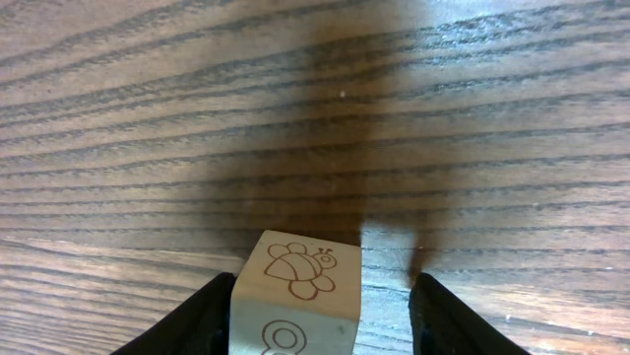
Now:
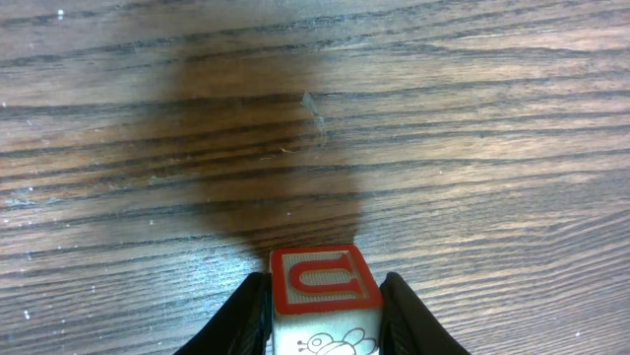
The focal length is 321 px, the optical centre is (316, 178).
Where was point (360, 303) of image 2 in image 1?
moved
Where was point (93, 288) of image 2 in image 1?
out of view
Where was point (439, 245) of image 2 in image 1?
out of view
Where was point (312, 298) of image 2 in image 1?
moved
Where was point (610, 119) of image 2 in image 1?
out of view
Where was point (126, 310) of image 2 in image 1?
out of view
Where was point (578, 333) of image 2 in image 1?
out of view
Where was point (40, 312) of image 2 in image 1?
out of view
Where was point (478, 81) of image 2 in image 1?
out of view
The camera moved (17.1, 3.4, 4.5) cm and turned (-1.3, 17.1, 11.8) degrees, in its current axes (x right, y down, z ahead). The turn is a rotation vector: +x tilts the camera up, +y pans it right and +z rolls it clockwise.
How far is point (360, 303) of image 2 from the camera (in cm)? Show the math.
Match in image 1: it moved, so can't triangulate
Estimated depth ≈ 8.1 cm
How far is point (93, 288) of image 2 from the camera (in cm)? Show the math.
Match in image 1: out of view, so can't triangulate
Estimated depth ≈ 9.9 cm
